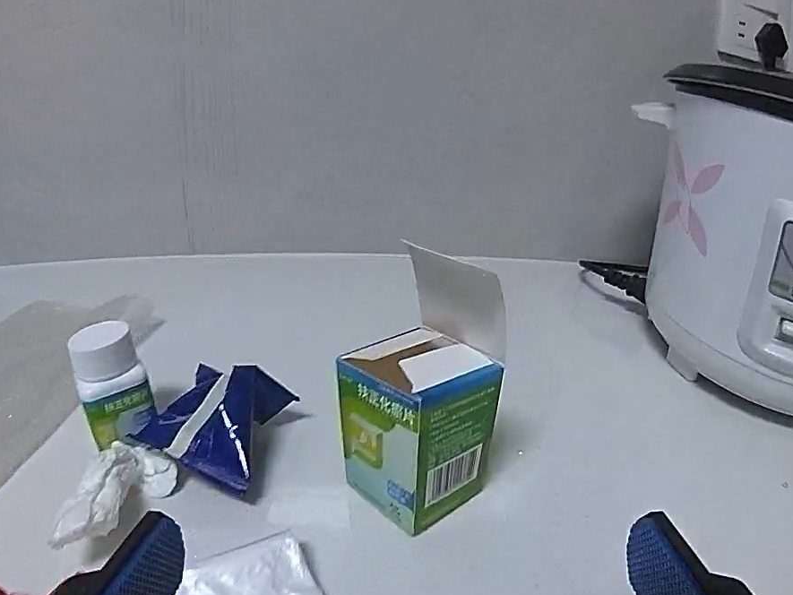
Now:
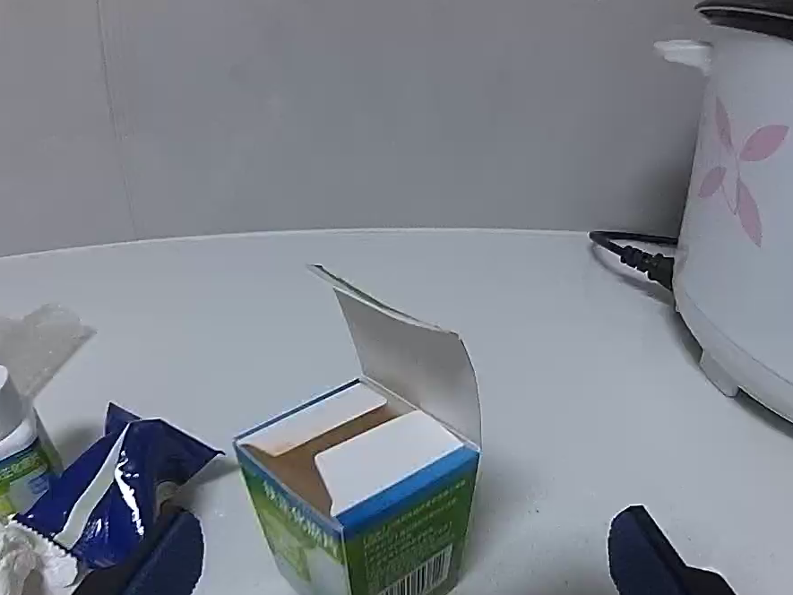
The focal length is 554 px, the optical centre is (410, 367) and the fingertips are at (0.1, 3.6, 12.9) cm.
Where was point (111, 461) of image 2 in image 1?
[214, 394]
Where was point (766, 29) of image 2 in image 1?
[711, 94]
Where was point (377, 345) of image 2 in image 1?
[435, 296]
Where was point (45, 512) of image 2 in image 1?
[152, 434]
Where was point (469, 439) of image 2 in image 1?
[497, 359]
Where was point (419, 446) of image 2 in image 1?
[465, 360]
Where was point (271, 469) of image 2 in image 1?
[368, 370]
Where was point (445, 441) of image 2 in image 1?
[481, 360]
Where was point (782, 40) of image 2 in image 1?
[722, 102]
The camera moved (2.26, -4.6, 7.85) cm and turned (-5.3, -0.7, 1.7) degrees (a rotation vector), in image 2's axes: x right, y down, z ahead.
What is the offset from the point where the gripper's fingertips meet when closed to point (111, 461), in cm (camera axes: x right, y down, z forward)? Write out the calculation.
Match in image 1: (214, 394)
Lens distortion: too large to triangulate
Estimated depth ≈ 20.9 cm
Right of the camera ≈ -12.7 cm
Down from the camera ≈ 4.0 cm
From the fingertips = (right, down, depth) - fingertips = (-12.7, 4.0, 20.9) - (0.1, 3.6, 12.9) = (-12.8, 0.4, 8.0) cm
Is that point where the fingertips would close? no
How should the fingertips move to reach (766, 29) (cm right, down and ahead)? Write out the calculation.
Match in image 1: (711, 94)
Lens distortion: too large to triangulate
Estimated depth ≈ 17.0 cm
Right of the camera ≈ 15.5 cm
Down from the camera ≈ -14.8 cm
From the fingertips = (right, down, depth) - fingertips = (15.5, -14.8, 17.0) - (0.1, 3.6, 12.9) = (15.4, -18.4, 4.1) cm
Is that point where the fingertips would close? no
